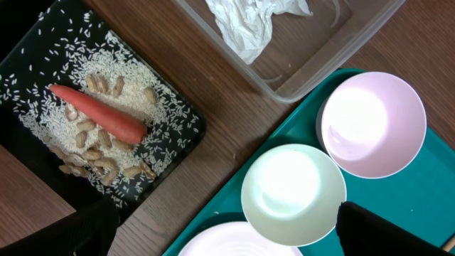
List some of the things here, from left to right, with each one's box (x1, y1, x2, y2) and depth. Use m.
- black tray: [0, 0, 205, 223], 0.293 m
- orange carrot: [50, 85, 147, 144], 0.277 m
- peanut: [75, 131, 87, 149], 0.292 m
- peanut: [76, 119, 97, 132], 0.291 m
- peanut: [82, 149, 103, 160], 0.292 m
- peanut: [98, 129, 112, 149], 0.292 m
- peanut: [112, 76, 124, 98], 0.292 m
- peanut: [112, 138, 133, 152], 0.295 m
- peanut: [123, 166, 142, 178], 0.301 m
- teal tray: [164, 69, 455, 256], 0.308 m
- clear plastic container: [175, 0, 405, 103], 0.297 m
- white crumpled tissue: [206, 0, 312, 65], 0.277 m
- light green bowl: [241, 144, 347, 246], 0.297 m
- pink bowl: [320, 72, 427, 178], 0.291 m

